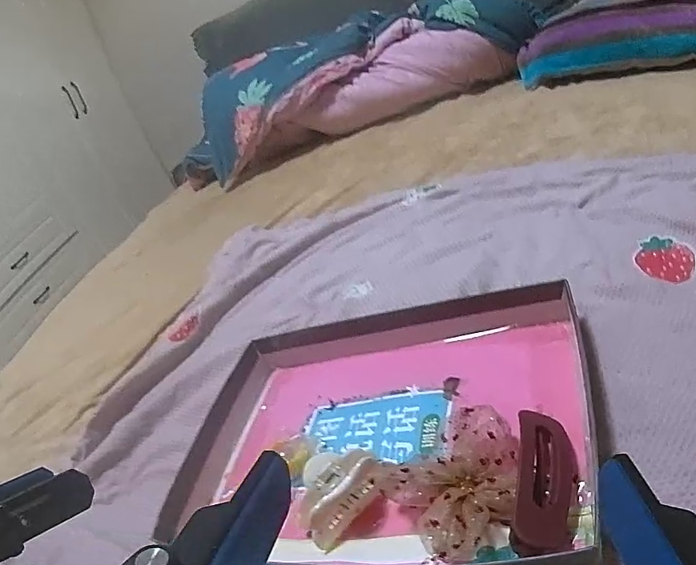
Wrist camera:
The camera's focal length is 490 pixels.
(1) does the dotted bow seen at x=465, y=482 exceed 17 in in distance from the camera
Solution: No.
(2) does the maroon clip seen at x=541, y=478 exceed 4 in in distance from the camera
Solution: Yes.
(3) does the shallow box seen at x=529, y=369 exceed 20 in in distance from the camera
Solution: No.
(4) does the striped pillow seen at x=641, y=38 exceed 70 in in distance from the camera
Solution: No.
(5) does pixel x=568, y=186 exceed 40 in in distance from the camera
Solution: No.
(6) does pixel x=632, y=50 exceed 20 in in distance from the camera
Solution: Yes.
(7) Checking: how far is pixel x=251, y=386 from my camera right now (inches)? A rough figure will do.
Solution: ~18 in.
(8) Estimate the distance from the camera to pixel x=468, y=128. (in inches) A rough figure will do.
Solution: ~37 in.
